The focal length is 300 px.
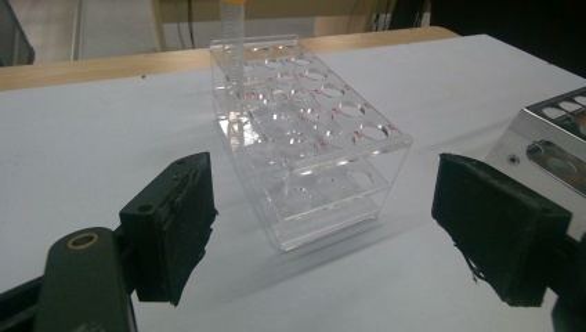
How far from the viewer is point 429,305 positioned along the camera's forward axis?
0.176 meters

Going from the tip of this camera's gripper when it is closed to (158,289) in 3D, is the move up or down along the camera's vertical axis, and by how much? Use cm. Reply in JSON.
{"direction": "down", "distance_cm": 2.6}

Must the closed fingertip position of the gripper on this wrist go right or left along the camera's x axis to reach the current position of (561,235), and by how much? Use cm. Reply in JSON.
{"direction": "right", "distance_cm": 4.9}

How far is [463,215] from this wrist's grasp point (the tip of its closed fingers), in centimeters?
4.9

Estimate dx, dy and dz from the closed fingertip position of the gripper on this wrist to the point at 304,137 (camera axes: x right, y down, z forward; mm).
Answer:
(-3, -18, 59)

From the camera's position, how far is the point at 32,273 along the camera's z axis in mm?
166

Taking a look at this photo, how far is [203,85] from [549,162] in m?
0.315

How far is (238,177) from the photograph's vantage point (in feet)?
0.773

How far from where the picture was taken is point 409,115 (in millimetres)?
328

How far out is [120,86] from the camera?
312 millimetres

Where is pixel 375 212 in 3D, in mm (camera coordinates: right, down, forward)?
(59, 33, 213)

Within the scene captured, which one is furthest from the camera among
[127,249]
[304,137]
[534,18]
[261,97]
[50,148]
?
[534,18]

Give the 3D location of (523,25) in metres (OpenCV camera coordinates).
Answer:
(0.783, -0.476, 1.010)

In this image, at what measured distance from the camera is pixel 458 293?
0.183 m

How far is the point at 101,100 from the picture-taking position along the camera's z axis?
0.292m

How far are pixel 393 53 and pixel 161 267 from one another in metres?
0.467

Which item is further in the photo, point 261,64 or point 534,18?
point 534,18

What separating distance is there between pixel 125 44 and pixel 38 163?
2045 mm

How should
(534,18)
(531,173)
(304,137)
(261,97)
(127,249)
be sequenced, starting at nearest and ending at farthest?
(127,249) → (304,137) → (261,97) → (531,173) → (534,18)

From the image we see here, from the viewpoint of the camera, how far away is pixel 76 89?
0.301 m

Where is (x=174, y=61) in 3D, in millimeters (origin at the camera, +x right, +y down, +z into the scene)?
(-159, -141, 405)

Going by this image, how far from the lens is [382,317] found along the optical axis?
0.168 metres

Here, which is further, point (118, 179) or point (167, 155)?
point (167, 155)

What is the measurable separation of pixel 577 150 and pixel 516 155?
3.5 centimetres

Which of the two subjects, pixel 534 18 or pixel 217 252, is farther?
pixel 534 18

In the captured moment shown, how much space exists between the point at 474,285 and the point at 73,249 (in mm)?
213

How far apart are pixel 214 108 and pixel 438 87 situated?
0.282 m
